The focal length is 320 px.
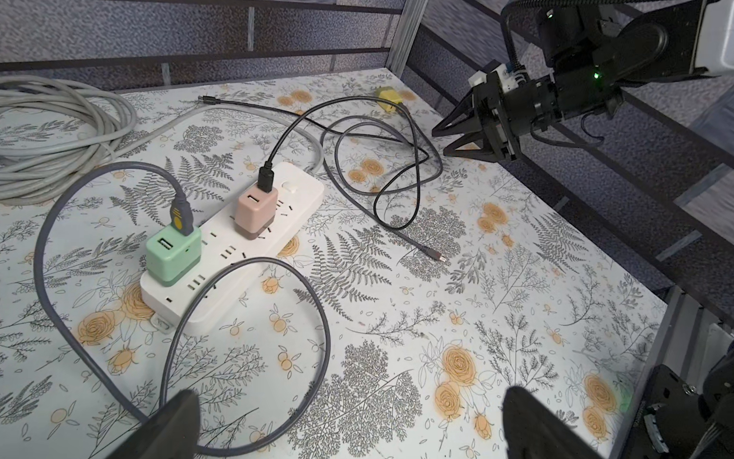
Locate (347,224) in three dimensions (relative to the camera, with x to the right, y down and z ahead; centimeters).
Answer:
(-2.7, -0.6, 43.8)

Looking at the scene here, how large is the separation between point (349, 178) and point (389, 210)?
78 millimetres

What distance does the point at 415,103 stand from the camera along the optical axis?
2.377 feet

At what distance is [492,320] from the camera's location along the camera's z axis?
41.9cm

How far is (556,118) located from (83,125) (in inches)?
23.23

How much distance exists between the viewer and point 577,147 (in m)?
0.63

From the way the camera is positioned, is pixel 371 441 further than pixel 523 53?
No

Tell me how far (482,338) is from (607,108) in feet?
0.92

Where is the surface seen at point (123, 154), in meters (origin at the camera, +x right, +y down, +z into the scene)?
(-0.305, -0.088, 0.384)

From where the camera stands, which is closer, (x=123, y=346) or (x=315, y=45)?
(x=123, y=346)

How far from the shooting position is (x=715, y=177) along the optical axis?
51.6 cm

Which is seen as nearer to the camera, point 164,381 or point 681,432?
point 164,381

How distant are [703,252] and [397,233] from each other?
19.97 inches

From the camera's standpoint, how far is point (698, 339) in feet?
1.72

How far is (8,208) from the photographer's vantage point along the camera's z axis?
0.991 ft

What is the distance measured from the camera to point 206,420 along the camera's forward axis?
0.26 m

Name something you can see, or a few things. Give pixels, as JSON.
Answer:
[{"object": "grey cable", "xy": [37, 257]}]

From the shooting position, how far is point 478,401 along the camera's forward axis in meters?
0.35
